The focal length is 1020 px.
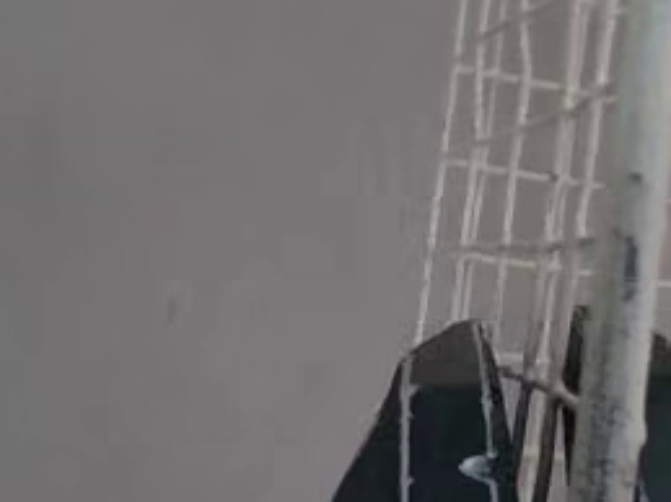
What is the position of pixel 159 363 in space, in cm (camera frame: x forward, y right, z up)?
(16.3, -2.7, -1.8)

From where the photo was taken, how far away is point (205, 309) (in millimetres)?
164

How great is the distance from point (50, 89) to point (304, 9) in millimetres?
42

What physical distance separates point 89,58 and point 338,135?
0.040 m

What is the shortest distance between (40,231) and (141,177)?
17 mm

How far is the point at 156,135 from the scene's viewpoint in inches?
6.45

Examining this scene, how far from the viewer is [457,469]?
6.9cm

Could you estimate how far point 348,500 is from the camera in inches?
2.71

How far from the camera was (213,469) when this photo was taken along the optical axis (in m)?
0.163

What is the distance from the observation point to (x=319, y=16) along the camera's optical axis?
0.168 m

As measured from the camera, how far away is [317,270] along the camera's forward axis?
0.167m

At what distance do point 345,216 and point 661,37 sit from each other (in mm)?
109

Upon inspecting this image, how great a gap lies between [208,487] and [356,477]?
97mm

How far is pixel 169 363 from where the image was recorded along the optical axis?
6.41 inches

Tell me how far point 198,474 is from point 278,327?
2.6 centimetres

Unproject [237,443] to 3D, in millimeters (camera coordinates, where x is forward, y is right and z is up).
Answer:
(164, -15, -31)

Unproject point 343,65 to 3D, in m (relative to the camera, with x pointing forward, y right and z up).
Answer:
(0.168, 0.001, 0.030)

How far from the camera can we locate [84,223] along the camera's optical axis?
16.2 cm
